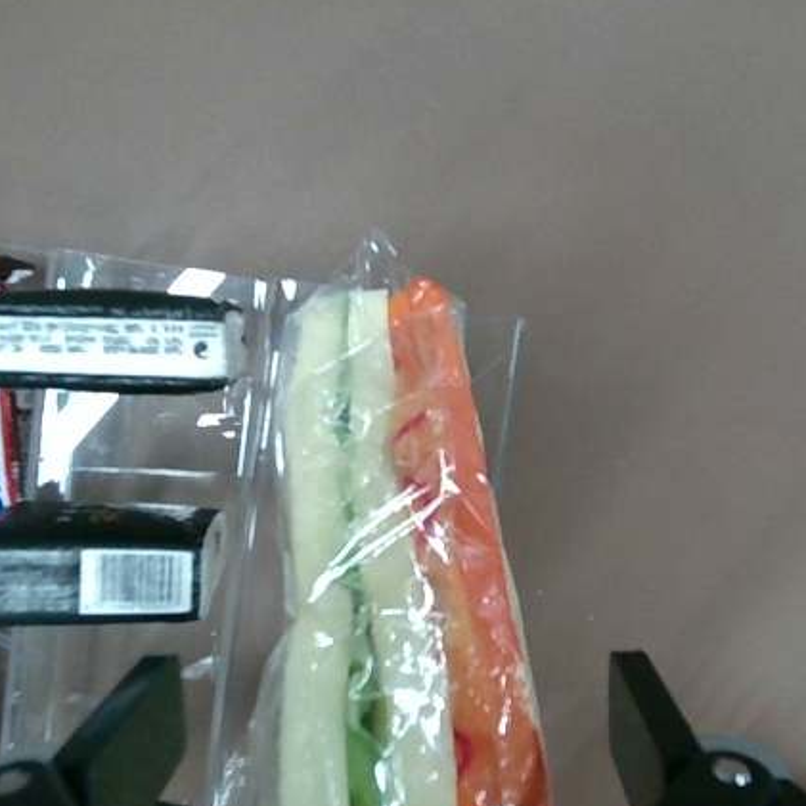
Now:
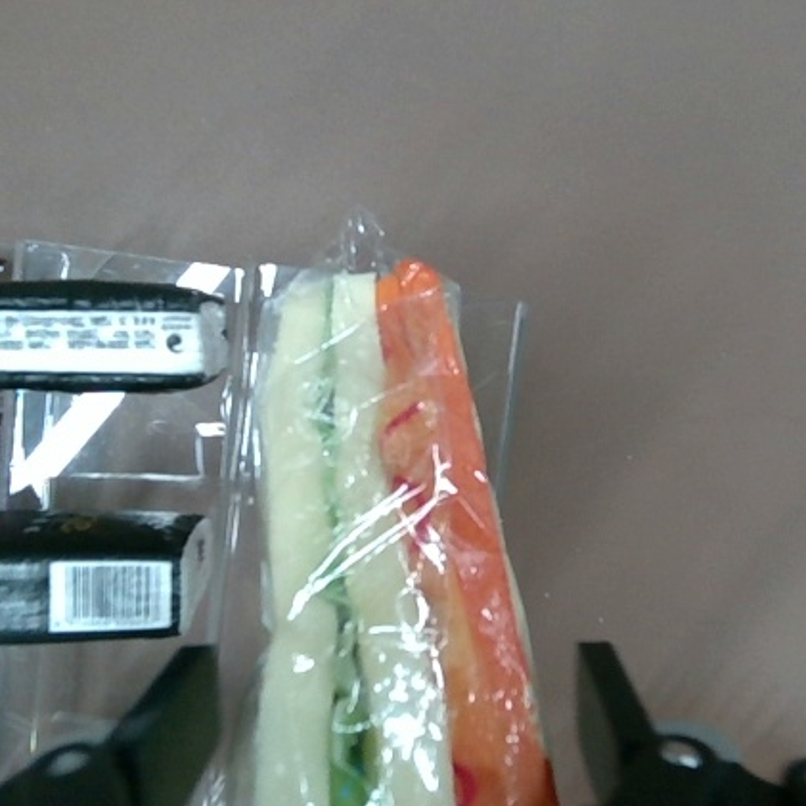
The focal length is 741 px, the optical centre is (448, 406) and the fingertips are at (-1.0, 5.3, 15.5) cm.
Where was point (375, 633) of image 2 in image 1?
[386, 615]
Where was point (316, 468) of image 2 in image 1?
[334, 468]
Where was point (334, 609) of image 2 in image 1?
[349, 593]
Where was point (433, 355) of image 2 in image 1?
[440, 367]
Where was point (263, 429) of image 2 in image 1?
[285, 432]
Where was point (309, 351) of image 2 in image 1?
[327, 361]
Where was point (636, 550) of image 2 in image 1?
[627, 551]
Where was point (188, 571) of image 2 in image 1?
[208, 560]
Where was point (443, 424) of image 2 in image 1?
[448, 430]
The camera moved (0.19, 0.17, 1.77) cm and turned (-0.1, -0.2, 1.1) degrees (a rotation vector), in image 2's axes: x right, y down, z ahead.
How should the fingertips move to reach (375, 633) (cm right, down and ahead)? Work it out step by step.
Same point in image 1: (386, 615)
Lens distortion: small
Corrected for the turn = (386, 615) rotated by (0.1, 0.2, -1.1) degrees = (393, 615)
Shift in x = 393 - 375 = 18 px
Pixels from centre = 393 - 448 = -55 px
Depth = (focal length * move right - pixels from centre * move ahead) / shift = (741 * 0.19 - (-55) * 1.77) / 18 = (140.79 - (-97.35)) / 18 = 238.14 / 18 = 13.2 cm
Right of the camera = (x - centre x) * depth / focal length = (375 - 448) * 13.2 / 741 = -1.3 cm
Down from the camera = (y - centre y) * depth / focal length = (633 - 406) * 13.2 / 741 = 4.0 cm
From the fingertips = (right, down, depth) - fingertips = (-1.3, 4.0, 13.2) - (-1.0, 5.3, 15.5) = (-0.3, -1.3, -2.3) cm
If I closed now, would that point be between the fingertips? maybe
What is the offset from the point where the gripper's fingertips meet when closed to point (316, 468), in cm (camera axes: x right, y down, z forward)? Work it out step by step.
Same point in image 1: (334, 468)
Lens distortion: small
Corrected for the turn = (334, 468) rotated by (0.1, 0.2, -1.1) degrees = (338, 469)
Shift in x = 338 - 316 = 22 px
Pixels from centre = 338 - 448 = -110 px
Depth = (focal length * move right - pixels from centre * move ahead) / shift = (741 * 0.19 - (-110) * 1.77) / 22 = (140.79 - (-194.7)) / 22 = 335.49 / 22 = 15.2 cm
Right of the camera = (x - centre x) * depth / focal length = (316 - 448) * 15.2 / 741 = -2.7 cm
Down from the camera = (y - centre y) * depth / focal length = (468 - 406) * 15.2 / 741 = 1.3 cm
From the fingertips = (right, down, depth) - fingertips = (-2.7, 1.3, 15.2) - (-1.0, 5.3, 15.5) = (-1.7, -4.0, -0.3) cm
If I closed now, would that point be between the fingertips? no
